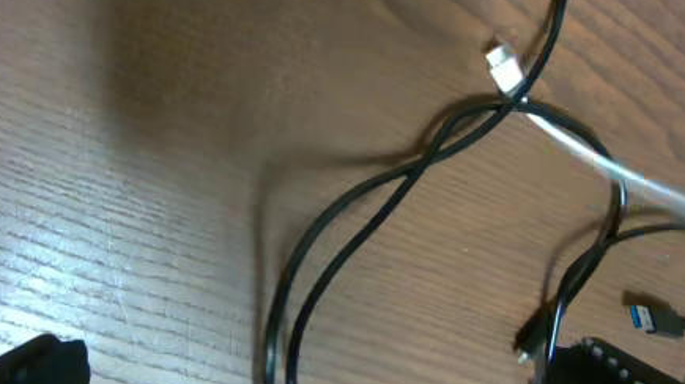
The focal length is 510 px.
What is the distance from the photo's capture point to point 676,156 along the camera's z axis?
28.3 cm

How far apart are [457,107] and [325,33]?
0.070 m

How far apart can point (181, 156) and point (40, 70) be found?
0.191ft

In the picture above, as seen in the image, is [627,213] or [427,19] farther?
[627,213]

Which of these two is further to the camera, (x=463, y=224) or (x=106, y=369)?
(x=463, y=224)

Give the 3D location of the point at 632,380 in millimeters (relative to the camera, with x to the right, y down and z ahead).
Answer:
(44, 29, 80)

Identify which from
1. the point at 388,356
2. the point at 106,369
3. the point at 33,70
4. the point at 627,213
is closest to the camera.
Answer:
the point at 33,70

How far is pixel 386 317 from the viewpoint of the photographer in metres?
0.241

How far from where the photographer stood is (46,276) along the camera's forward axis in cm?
18.9

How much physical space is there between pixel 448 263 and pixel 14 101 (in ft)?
0.634

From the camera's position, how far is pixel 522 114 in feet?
0.806

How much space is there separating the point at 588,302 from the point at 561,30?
0.143m

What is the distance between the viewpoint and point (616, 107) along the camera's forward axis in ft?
0.866

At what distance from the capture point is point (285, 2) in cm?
20.1

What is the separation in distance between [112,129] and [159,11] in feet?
0.156

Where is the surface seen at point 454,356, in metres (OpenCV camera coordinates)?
(0.055, 0.082, 0.258)

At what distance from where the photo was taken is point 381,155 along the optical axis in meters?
0.226

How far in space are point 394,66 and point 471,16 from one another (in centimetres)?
4.3

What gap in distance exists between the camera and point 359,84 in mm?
217

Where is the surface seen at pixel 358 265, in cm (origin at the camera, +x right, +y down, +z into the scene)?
(0.7, 3.3, 23.1)

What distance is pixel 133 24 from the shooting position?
0.184 m

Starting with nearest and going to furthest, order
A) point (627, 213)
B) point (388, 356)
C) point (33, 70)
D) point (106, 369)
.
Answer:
point (33, 70) < point (106, 369) < point (388, 356) < point (627, 213)

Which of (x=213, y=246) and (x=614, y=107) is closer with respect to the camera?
(x=213, y=246)
